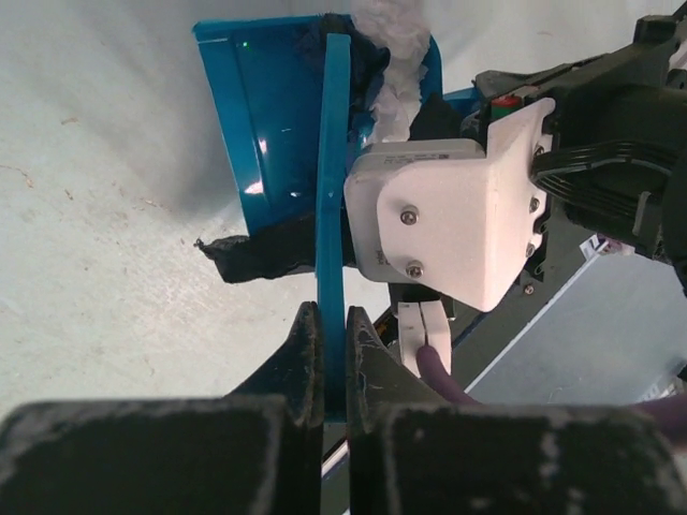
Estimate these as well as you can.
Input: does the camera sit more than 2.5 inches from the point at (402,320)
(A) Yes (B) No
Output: (A) Yes
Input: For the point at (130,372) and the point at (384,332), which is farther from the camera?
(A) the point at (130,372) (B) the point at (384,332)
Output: (B) the point at (384,332)
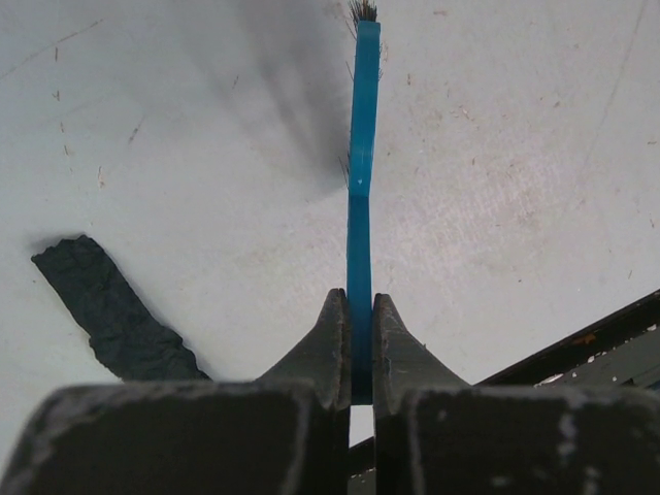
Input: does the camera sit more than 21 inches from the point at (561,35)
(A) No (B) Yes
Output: (A) No
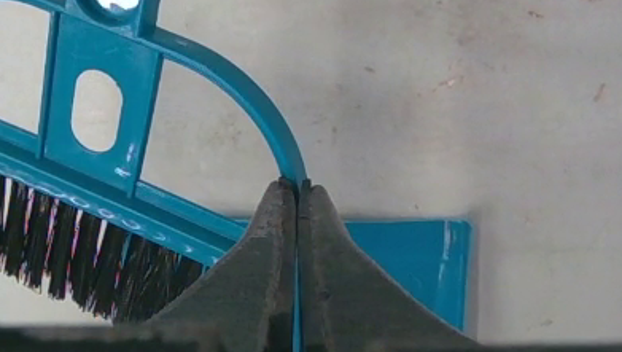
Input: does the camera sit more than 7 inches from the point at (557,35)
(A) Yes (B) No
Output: (A) Yes
